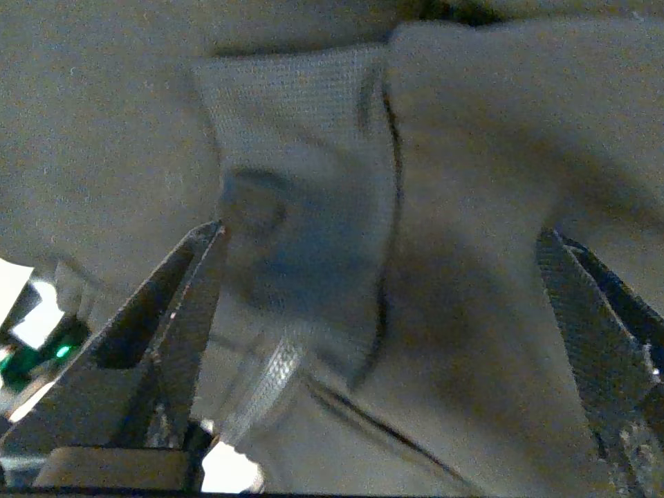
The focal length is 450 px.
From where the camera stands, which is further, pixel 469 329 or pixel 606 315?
pixel 469 329

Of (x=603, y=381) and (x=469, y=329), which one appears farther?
(x=469, y=329)

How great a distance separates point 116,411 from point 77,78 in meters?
0.124

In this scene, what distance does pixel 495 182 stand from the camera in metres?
0.111

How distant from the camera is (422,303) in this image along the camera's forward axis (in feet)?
0.443

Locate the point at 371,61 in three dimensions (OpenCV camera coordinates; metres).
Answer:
(0.009, -0.045, 0.106)

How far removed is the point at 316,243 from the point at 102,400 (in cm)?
7.8

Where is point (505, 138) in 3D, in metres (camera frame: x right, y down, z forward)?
(0.042, -0.026, 0.106)

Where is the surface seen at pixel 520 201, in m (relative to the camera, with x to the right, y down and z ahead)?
(0.048, -0.012, 0.112)

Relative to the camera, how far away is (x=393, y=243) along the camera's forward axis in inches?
5.09

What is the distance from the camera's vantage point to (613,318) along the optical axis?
82 mm

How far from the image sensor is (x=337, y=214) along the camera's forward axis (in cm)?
13.0

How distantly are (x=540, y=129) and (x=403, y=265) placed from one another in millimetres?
52

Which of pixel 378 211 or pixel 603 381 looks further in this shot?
pixel 378 211

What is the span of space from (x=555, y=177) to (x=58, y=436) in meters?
0.113

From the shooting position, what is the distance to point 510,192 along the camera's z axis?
11.1 centimetres

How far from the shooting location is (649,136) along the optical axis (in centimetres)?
10.0

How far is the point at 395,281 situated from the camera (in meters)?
0.135

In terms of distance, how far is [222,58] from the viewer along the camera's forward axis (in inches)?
5.00

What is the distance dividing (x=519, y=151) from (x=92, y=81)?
13.4 centimetres

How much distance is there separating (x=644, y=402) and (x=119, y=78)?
16.2 centimetres
